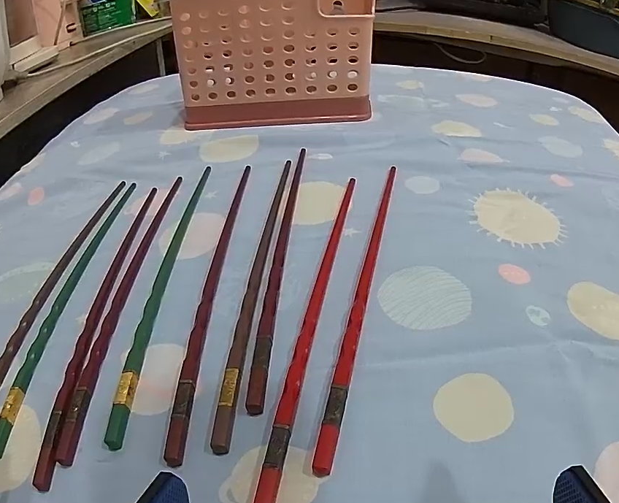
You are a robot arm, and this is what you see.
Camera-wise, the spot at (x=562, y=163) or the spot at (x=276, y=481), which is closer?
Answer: That would be the spot at (x=276, y=481).
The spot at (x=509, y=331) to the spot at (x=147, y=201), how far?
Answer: 10.5 in or so.
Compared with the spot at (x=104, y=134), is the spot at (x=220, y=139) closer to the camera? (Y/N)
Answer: Y
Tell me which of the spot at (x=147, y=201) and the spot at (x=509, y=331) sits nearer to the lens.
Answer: The spot at (x=509, y=331), by the look of it.
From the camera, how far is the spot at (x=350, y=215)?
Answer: It's about 11.6 in away.
